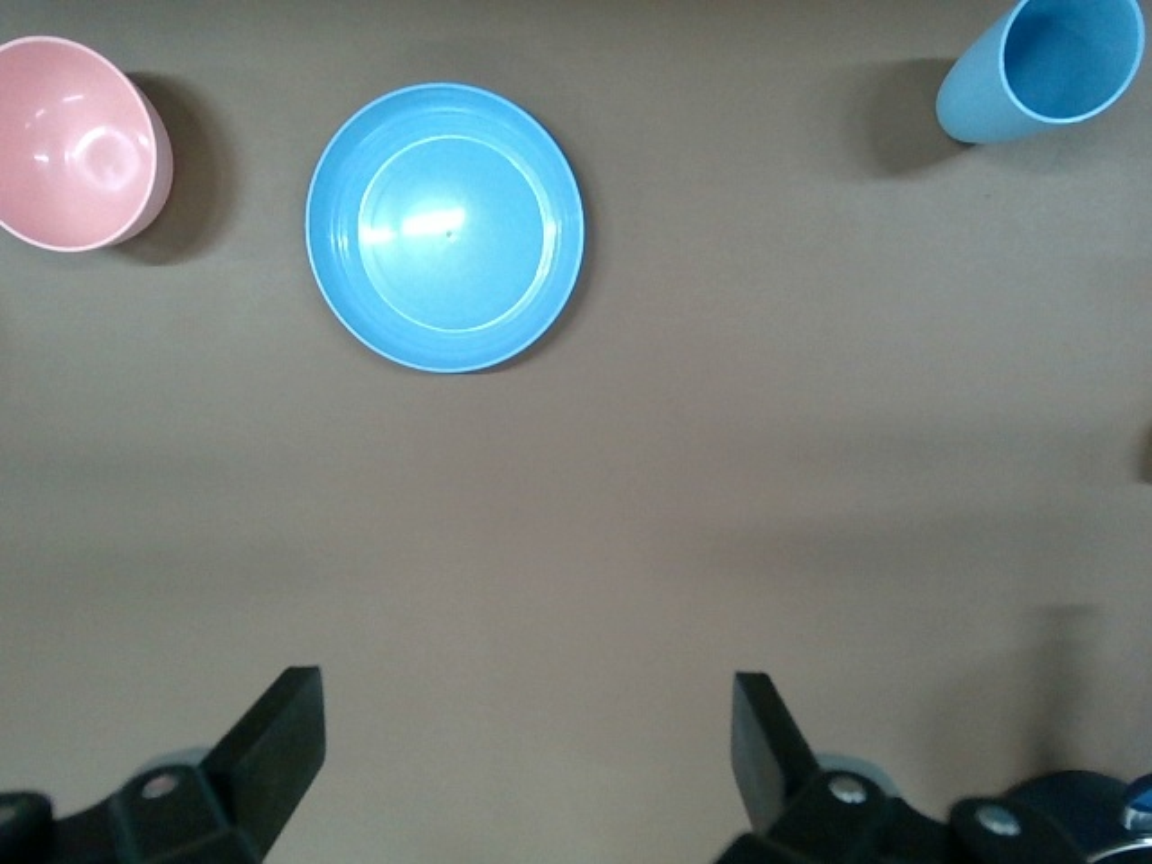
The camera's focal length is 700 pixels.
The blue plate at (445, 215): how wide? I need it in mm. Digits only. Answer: 197
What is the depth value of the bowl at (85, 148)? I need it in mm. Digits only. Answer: 497
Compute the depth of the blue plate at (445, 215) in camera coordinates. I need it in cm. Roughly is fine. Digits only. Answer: 51
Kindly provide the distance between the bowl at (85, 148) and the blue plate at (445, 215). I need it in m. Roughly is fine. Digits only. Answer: 0.26
